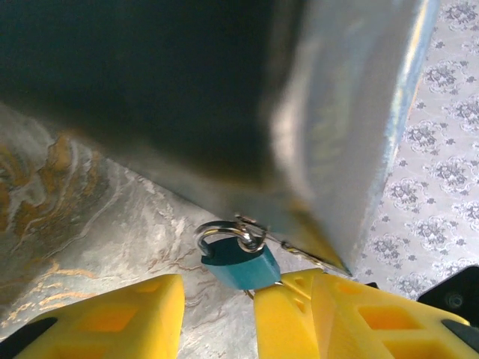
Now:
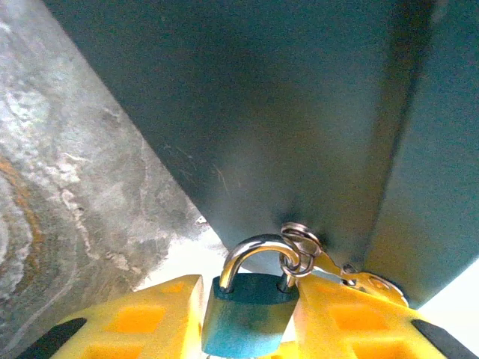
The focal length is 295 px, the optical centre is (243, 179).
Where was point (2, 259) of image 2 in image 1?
[75, 169]
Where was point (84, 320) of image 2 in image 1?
on the gripper
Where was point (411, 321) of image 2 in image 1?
on the gripper
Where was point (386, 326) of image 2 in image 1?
on the gripper
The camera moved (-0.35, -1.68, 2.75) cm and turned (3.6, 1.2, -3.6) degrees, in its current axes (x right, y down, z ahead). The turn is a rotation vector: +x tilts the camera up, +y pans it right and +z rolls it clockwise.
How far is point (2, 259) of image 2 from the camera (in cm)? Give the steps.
Match in image 1: (75, 169)
Lens distortion: small
With the camera's turn undone = (75, 169) rotated by (-3.6, -1.2, 3.6) degrees = (67, 177)
Parallax in y = 177 - 259 = -82 px
Pixels from centre = 177 - 179 = -2 px
Depth = (focal length × move down - pixels from centre × move ahead) / parallax = (295 × (-1.68) - (-2) × 2.75) / (-82) = (-495.6 - (-5.5)) / (-82) = -490.1 / (-82) = 6.0 cm
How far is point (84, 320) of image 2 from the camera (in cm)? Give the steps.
Match in image 1: it moves with the camera, so can't triangulate
Depth ≈ 6.3 cm
